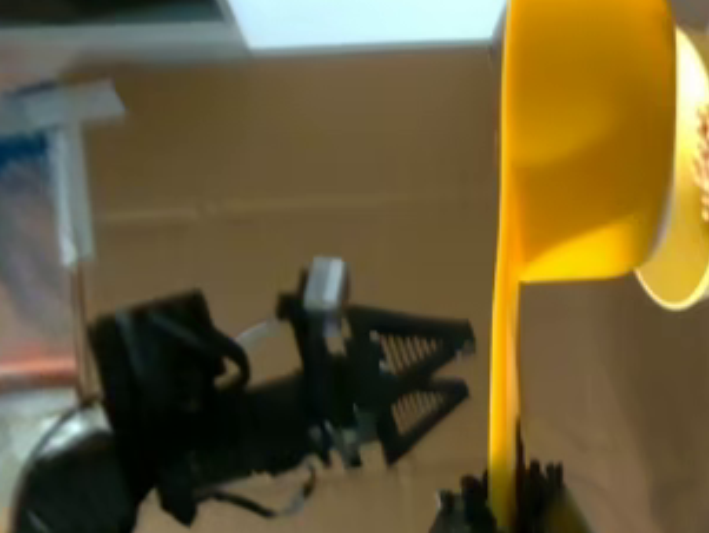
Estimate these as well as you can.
Q1. Checking: how far is the spot at (x=22, y=449) from my camera right now in metres? Round it.
A1. 1.11

Q2. Looking at this photo, what's the depth of the spot at (x=415, y=71) in metres? Round it.
A2. 1.12

Q3. The spot at (x=705, y=244) or the spot at (x=88, y=71), farther from camera?
A3. spot at (x=88, y=71)

Q4. How far apart, point to point, are the spot at (x=415, y=71) and the spot at (x=22, y=449) in metres? Round it.
A4. 0.75

